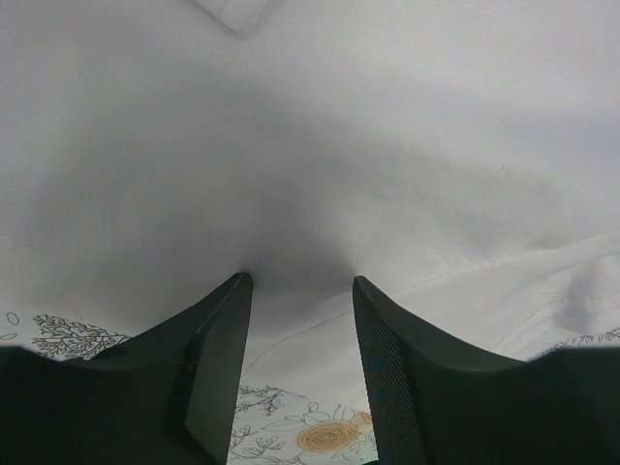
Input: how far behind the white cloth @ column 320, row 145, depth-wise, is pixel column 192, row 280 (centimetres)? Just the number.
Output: 2.8
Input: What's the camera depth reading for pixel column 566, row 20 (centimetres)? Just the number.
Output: 10.6
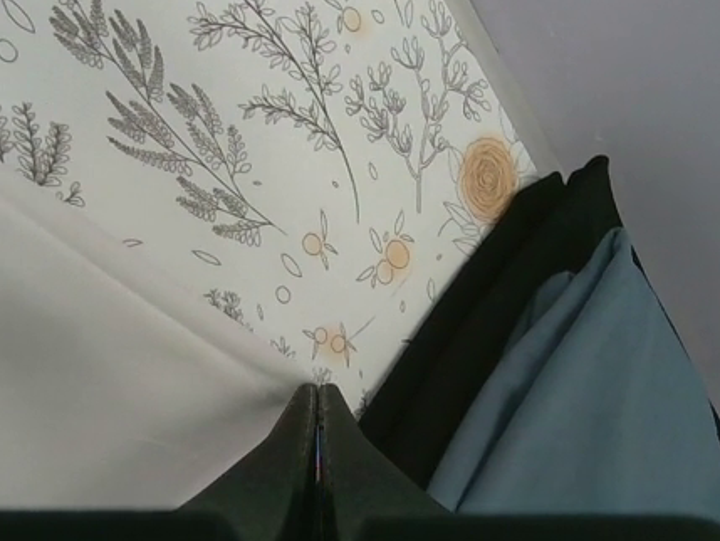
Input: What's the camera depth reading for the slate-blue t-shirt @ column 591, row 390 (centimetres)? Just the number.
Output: 26.5
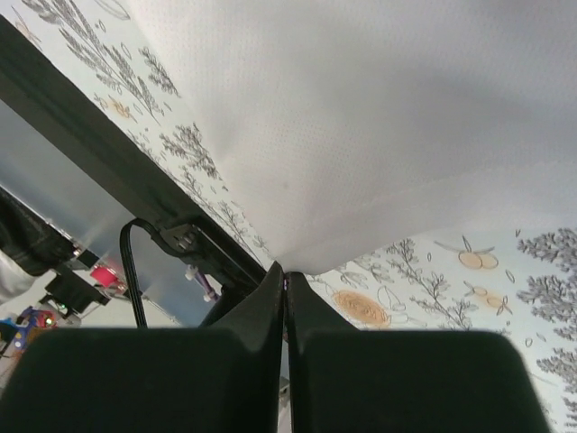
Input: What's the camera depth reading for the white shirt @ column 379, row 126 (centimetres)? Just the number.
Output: 12.0
